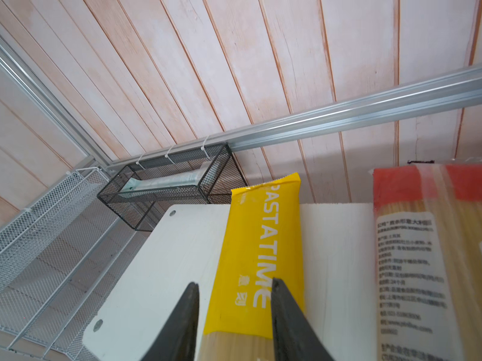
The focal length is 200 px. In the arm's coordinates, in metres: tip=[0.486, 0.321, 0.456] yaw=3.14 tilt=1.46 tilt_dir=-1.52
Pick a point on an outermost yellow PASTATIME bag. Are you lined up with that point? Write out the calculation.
Outermost yellow PASTATIME bag: at (260, 256)
Going straight down, the gripper lands at: (292, 359)
Error right in the picture ≈ -0.004 m
Error up in the picture ≈ 0.057 m
Picture right, in the arm's axes = (cos(yaw), sin(yaw)) = (cos(3.14), sin(3.14)) = (-1.000, 0.002)
Picture up, in the arm's axes = (-sin(yaw), cos(yaw)) = (-0.002, -1.000)
Move = error right × picture right + error up × picture up = -0.004 × (-1.000, 0.002) + 0.057 × (-0.002, -1.000) = (0.004, -0.057) m
Target = tip + move = (0.486, 0.321) + (0.004, -0.057) = (0.490, 0.264) m
Length of the move = √(0.004² + (-0.057)²) = 0.057 m
Lined up (within 0.02 m)? 0.057 ≥ 0.02, so no
